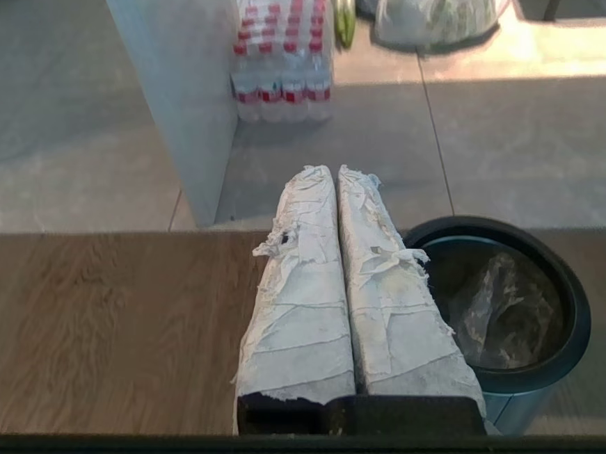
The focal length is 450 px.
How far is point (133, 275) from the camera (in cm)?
93.0
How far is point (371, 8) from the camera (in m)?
1.53
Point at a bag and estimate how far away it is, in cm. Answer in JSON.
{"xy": [498, 318], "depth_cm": 52.8}
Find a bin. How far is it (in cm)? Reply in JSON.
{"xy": [574, 332], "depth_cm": 42.9}
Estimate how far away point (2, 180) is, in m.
1.17
